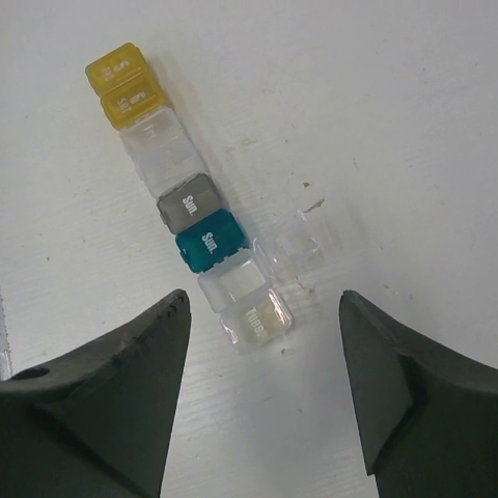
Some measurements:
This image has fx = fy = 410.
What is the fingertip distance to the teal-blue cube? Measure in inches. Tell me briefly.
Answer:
About 4.3 inches straight-line.
